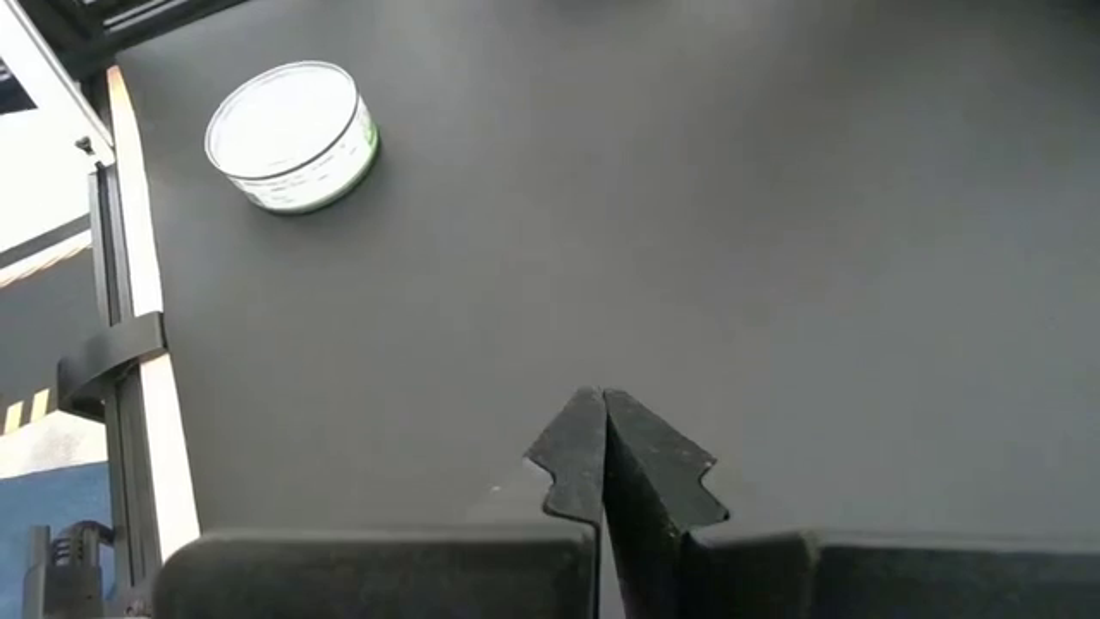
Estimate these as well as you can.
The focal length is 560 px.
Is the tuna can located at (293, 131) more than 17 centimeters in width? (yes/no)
No
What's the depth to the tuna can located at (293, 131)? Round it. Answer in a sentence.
In this image, the depth of the tuna can located at (293, 131) is roughly 0.29 meters.
